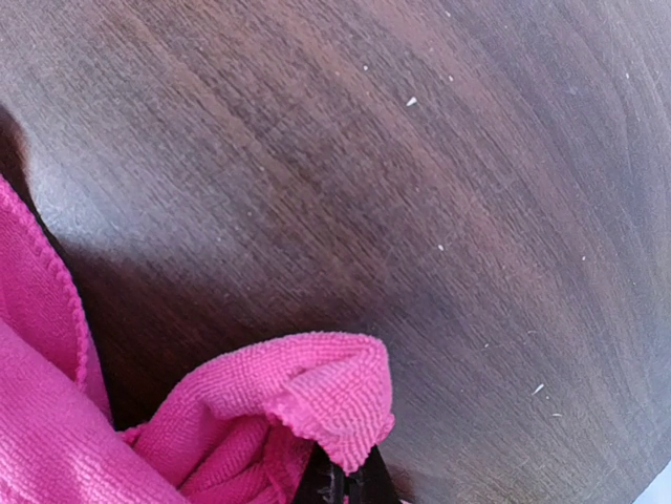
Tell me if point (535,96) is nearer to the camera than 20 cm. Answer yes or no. Yes
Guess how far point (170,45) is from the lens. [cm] 6.9 cm
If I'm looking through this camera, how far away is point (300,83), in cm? 7.6 cm
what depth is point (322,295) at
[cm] 8.8 cm
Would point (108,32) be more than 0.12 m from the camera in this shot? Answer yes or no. No
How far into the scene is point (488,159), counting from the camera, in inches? 3.4 in
